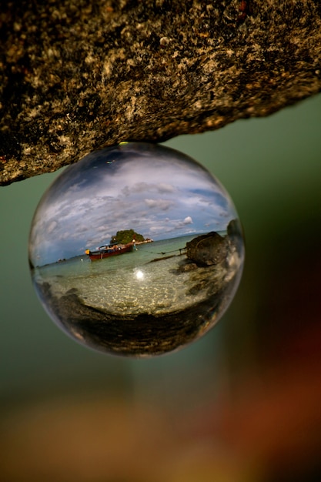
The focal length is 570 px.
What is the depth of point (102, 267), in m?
0.21
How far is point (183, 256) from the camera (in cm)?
21.5
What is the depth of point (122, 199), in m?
0.21
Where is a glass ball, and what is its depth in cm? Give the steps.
Position in the image: (135, 250)
Endpoints: (31, 269), (240, 230)
Span in pixels = √((240 − 31)² + (269 − 230)²) = 213 px
Physical span ≈ 8.0 cm
Distance = focal length × physical span ÷ span in pixels = 570 × 8.0 ÷ 213 = 21.4 cm
